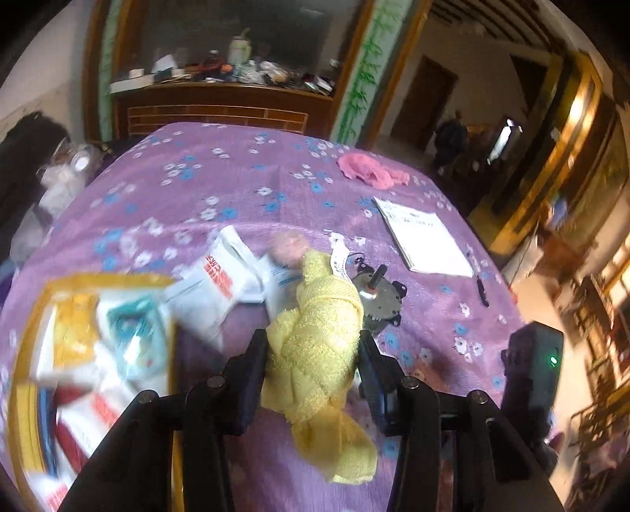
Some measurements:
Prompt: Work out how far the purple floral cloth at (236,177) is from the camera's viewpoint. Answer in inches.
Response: I'd say 16.1 inches.

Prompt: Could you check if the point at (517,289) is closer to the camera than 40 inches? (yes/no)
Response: No

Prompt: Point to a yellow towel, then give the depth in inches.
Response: (315,346), 3.9 inches

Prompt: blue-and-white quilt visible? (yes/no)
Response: No

